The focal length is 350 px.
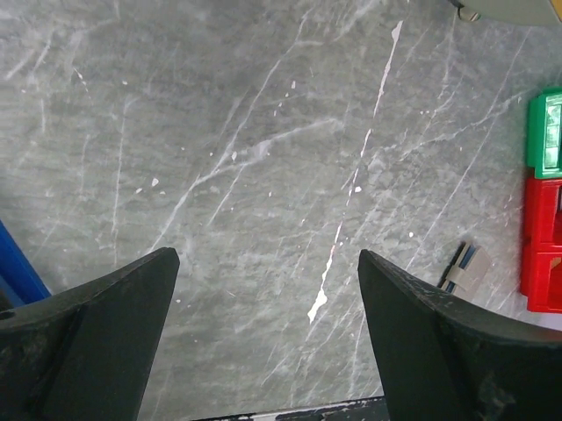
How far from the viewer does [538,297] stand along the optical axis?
57.6cm

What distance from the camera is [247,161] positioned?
0.294 m

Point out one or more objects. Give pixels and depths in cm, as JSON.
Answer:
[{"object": "tabletop", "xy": [263, 132], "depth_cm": 29.7}]

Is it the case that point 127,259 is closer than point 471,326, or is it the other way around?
point 471,326

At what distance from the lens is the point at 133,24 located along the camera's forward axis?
0.231 m

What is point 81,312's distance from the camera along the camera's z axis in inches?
3.18

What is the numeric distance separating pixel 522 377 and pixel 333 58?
311 mm

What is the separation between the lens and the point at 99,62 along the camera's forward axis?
226 millimetres

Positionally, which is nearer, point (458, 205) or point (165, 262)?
point (165, 262)

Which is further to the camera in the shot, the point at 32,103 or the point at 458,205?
the point at 458,205

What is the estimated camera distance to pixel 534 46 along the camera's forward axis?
47.7 centimetres

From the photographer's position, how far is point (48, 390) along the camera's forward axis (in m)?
0.070

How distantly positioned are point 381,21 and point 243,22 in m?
0.150

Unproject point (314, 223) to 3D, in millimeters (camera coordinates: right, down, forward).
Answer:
(35, 10, 345)

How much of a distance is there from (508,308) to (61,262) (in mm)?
686

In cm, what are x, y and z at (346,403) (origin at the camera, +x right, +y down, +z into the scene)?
(8.4, 24.2, 43.1)

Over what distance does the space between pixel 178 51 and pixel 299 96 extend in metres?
0.108

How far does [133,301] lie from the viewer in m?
0.109
